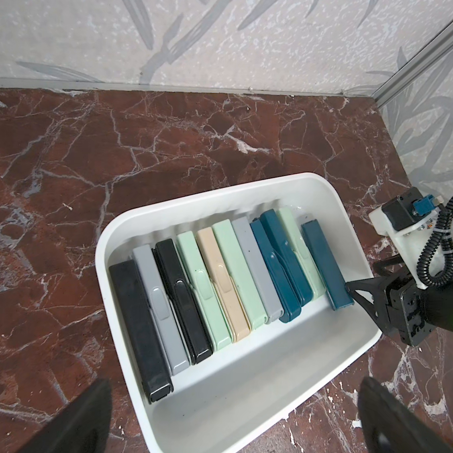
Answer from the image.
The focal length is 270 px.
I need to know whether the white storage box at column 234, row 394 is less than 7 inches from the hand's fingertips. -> No.
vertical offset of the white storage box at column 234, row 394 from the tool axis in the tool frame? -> Down by 8.7 inches.
